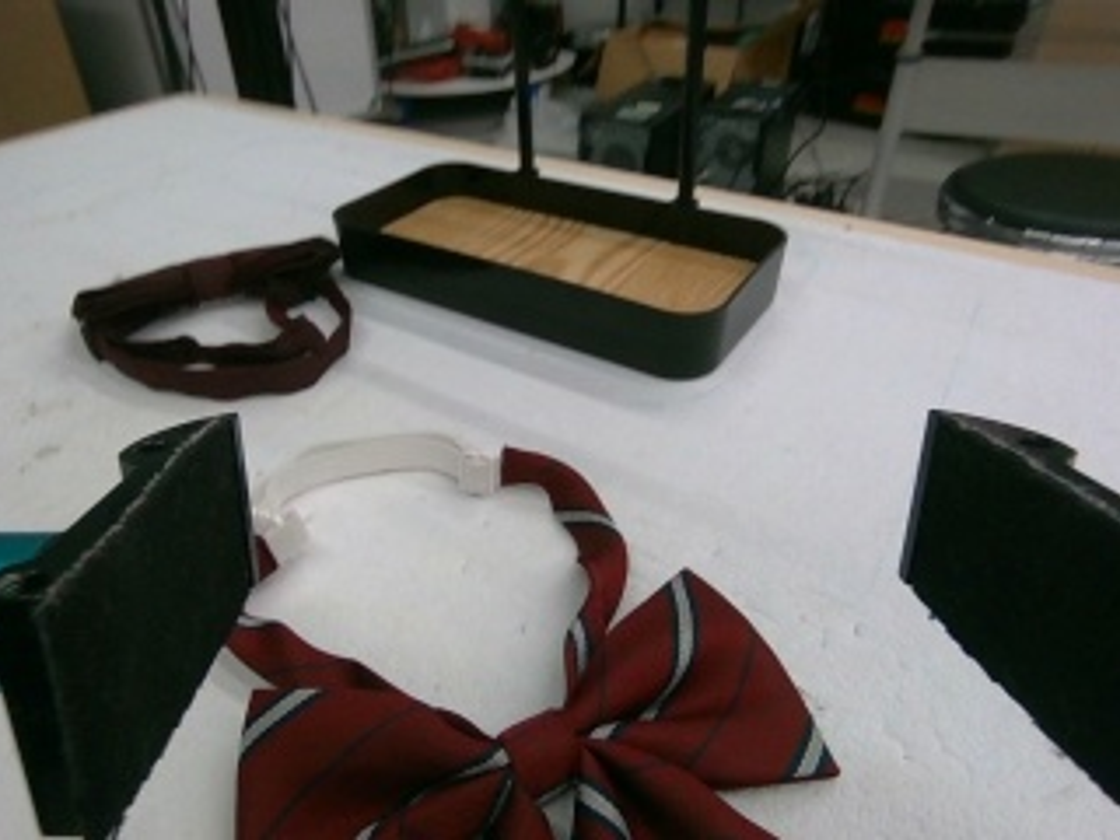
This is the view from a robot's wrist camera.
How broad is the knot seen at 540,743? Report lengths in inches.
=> 0.6 in
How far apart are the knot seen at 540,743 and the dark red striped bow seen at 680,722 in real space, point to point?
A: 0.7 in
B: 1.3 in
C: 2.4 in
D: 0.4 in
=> B
